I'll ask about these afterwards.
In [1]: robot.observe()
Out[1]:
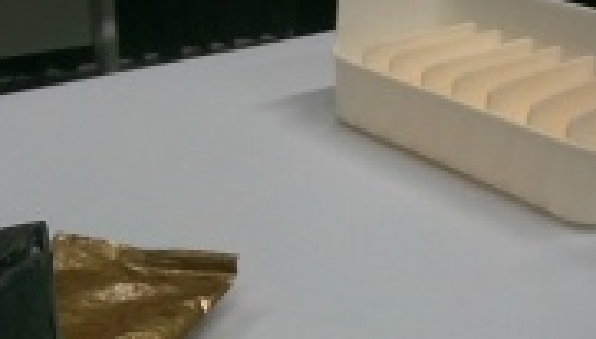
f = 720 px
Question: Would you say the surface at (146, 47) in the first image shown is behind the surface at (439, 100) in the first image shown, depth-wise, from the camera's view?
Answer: yes

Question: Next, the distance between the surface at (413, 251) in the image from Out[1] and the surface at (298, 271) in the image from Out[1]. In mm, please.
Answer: 64

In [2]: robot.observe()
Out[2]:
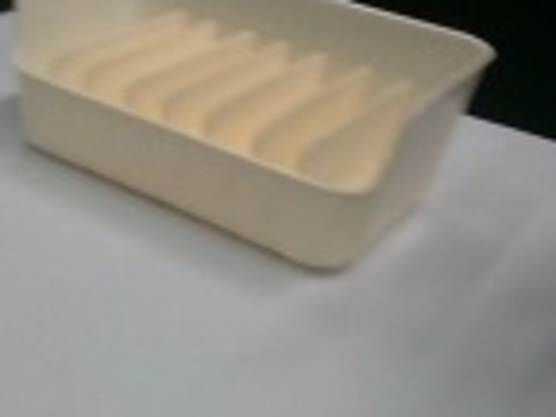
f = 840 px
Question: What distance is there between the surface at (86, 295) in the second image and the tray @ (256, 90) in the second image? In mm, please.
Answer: 149

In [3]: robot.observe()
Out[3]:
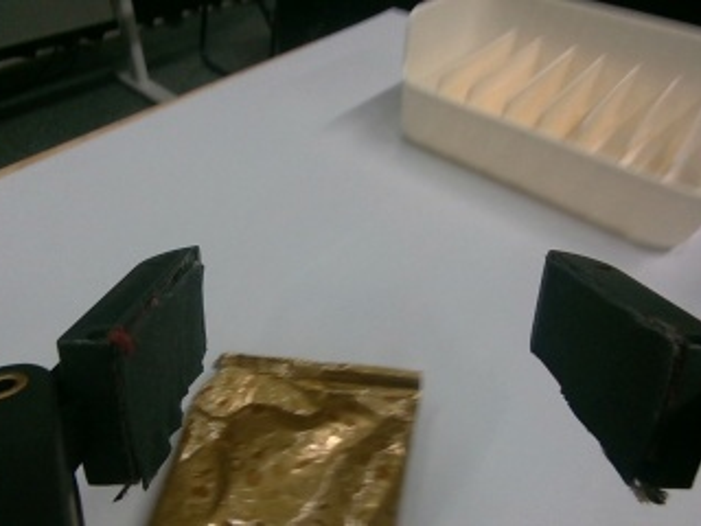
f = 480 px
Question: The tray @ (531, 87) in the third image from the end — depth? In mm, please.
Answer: 445

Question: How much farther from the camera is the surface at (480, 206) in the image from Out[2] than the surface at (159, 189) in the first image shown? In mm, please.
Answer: 102

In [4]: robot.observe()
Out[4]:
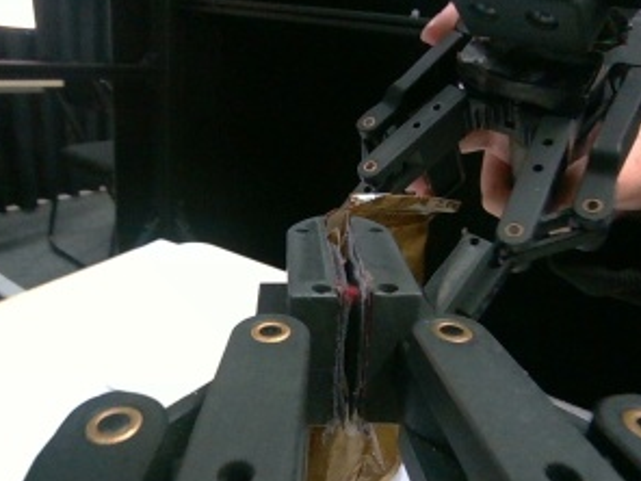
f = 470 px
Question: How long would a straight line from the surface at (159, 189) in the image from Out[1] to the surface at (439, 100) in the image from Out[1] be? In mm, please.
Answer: 175

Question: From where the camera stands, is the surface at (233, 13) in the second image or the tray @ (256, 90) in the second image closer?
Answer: tray @ (256, 90) in the second image

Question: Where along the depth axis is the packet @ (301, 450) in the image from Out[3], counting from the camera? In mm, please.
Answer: 177

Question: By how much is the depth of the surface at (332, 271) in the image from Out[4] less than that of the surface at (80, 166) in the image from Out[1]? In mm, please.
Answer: 349

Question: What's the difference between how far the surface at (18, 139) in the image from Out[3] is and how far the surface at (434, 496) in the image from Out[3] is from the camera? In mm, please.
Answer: 1267

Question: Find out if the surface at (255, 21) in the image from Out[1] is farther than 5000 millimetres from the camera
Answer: no

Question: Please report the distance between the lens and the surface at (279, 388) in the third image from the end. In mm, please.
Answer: 344

